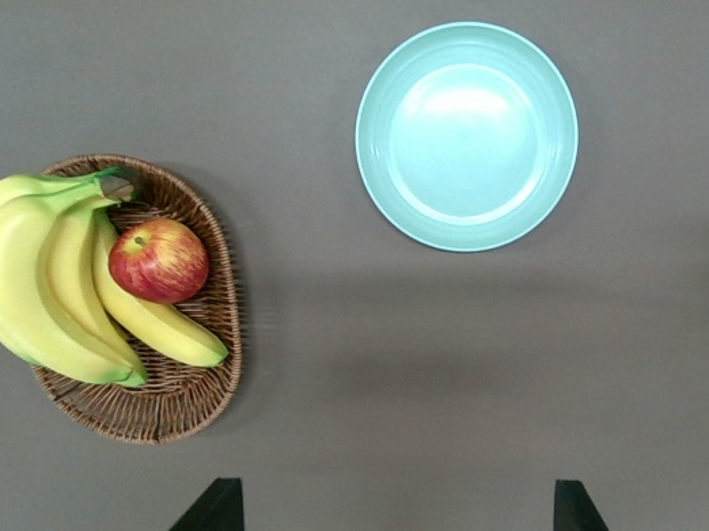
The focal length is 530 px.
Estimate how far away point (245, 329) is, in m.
0.528
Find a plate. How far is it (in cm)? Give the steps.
Pixel: (466, 136)
Edge pixels: (466, 22), (466, 250)
Size in the image = 250 - 22 = 228 px
Actual size: about 19.9 cm
Distance = focal length * actual size / size in the image = 530 * 19.9 / 228 = 46.3 cm
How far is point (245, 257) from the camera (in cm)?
51.1
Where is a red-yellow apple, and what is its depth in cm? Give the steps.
Pixel: (159, 260)
Edge pixels: (128, 230), (192, 295)
Size in the image = sqrt((192 - 128)^2 + (295 - 230)^2) = 91 px
Actual size: about 7.5 cm
Distance = focal length * actual size / size in the image = 530 * 7.5 / 91 = 43.7 cm
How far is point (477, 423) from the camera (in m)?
0.552
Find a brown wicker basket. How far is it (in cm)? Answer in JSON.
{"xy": [179, 401], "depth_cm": 53.4}
